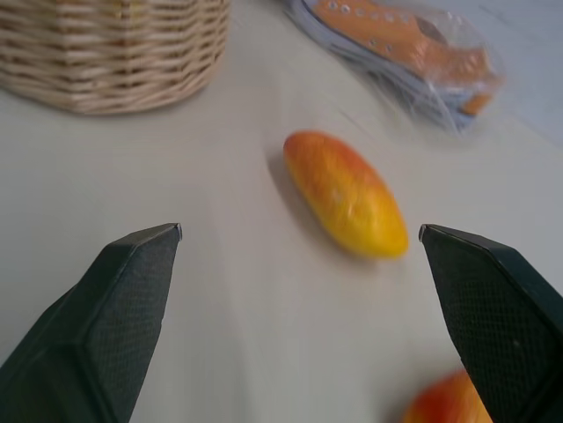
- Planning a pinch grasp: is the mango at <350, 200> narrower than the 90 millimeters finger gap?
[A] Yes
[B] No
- [A] Yes
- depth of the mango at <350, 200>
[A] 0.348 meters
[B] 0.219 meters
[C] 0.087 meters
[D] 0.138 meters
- [B] 0.219 meters
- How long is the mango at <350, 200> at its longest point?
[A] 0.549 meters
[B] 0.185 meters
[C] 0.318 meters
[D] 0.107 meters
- [D] 0.107 meters
